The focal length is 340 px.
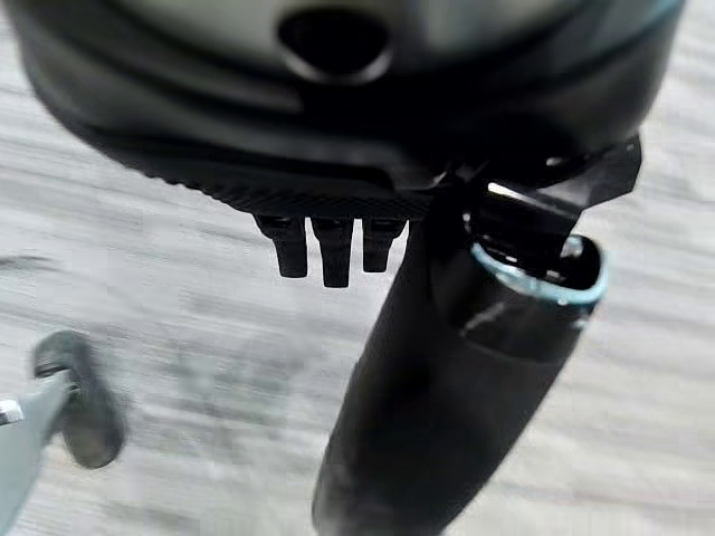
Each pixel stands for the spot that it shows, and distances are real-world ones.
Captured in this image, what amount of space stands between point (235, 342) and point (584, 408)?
0.585 meters

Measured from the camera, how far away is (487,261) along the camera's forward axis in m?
0.071

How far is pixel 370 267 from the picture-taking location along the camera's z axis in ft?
0.572

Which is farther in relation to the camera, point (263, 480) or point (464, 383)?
point (263, 480)

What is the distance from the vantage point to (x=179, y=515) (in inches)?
19.28

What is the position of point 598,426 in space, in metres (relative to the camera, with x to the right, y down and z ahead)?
(0.378, 0.243, 0.569)

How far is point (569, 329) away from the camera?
7.3cm

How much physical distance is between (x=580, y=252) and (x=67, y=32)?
92mm

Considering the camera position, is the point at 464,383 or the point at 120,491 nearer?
the point at 464,383

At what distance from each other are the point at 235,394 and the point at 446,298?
52.5 cm

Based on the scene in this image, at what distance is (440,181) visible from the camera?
7.0 cm

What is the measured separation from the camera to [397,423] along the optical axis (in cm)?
9.5

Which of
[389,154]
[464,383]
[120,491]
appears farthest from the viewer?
[120,491]

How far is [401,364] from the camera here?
9.2cm

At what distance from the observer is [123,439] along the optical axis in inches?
19.56

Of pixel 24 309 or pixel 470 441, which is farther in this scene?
pixel 24 309

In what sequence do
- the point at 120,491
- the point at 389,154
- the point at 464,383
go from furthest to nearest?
1. the point at 120,491
2. the point at 464,383
3. the point at 389,154

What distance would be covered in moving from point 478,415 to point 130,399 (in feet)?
1.938

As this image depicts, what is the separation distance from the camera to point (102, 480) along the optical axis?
488mm

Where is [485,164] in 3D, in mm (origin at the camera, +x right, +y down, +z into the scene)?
(22, -22, 65)

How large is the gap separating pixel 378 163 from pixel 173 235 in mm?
575

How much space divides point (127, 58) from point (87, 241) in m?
0.637

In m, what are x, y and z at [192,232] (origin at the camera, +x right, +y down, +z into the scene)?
(-0.288, -0.077, 0.541)
